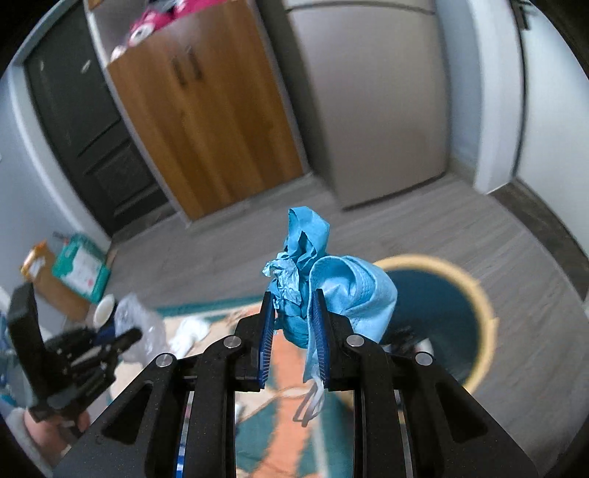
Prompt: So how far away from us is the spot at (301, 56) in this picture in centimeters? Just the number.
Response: 47.3

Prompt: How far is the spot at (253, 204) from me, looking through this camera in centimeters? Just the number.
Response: 102.0

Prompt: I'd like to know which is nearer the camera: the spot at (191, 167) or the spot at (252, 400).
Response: spot at (252, 400)

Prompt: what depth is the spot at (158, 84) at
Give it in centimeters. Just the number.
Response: 56.1

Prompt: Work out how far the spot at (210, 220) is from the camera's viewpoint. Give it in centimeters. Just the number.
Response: 101.4

